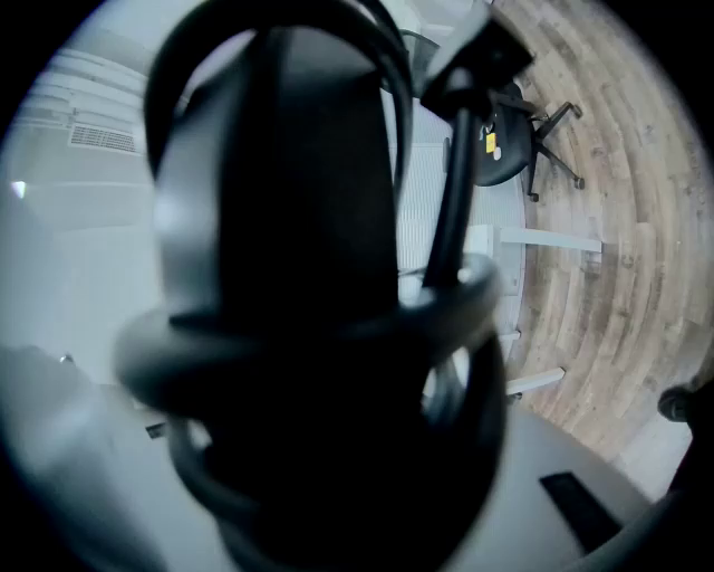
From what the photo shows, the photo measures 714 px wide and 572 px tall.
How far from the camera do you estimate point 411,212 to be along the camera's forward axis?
3.220 ft

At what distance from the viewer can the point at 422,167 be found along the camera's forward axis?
90.0cm

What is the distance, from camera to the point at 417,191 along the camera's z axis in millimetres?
944

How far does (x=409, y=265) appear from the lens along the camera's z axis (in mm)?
1061

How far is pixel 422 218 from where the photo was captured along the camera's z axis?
98.1 centimetres
